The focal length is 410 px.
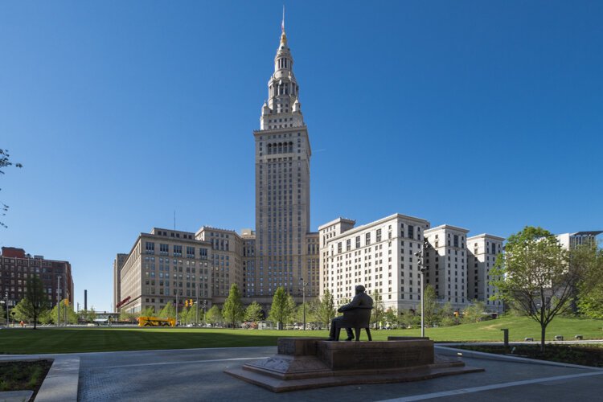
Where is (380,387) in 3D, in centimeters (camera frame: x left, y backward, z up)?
(-264, -1363, -623)

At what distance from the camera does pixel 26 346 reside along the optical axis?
28.8m

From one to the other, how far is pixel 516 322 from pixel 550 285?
26.1m

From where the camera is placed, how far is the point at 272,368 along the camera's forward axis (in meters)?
14.8

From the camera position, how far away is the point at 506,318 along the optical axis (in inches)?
2200

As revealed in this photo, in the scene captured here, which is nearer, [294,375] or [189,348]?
[294,375]

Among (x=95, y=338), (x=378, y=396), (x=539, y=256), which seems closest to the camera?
(x=378, y=396)

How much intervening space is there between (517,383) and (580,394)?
2.08m

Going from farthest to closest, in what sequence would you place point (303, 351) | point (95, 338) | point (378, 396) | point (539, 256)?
point (95, 338)
point (539, 256)
point (303, 351)
point (378, 396)

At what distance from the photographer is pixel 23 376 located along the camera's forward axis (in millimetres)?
14586

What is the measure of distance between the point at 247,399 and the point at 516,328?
4003 cm

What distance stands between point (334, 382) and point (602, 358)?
16006mm

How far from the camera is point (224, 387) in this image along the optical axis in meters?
13.4

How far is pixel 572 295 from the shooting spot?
2522 centimetres

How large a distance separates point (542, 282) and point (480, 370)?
9332mm

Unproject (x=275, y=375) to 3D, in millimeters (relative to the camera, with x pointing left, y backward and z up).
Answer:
(905, -14156, -6054)

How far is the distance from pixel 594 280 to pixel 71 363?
90.6 ft

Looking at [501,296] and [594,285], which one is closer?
[594,285]

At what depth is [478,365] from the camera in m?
19.2

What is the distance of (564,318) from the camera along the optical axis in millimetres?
54500

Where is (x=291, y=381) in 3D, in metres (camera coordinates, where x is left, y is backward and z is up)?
(0.34, -13.71, -6.05)

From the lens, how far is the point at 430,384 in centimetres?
1438

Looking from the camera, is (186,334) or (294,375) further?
(186,334)
